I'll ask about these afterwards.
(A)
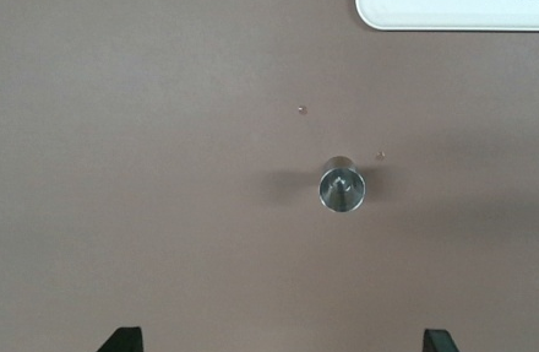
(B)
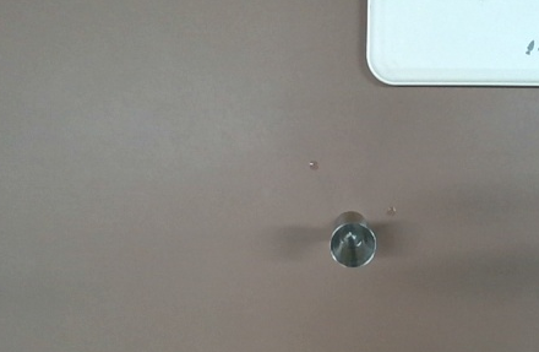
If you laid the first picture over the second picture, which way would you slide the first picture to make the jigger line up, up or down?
Down
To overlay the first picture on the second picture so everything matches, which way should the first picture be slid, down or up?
Down
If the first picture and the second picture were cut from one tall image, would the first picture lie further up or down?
Down
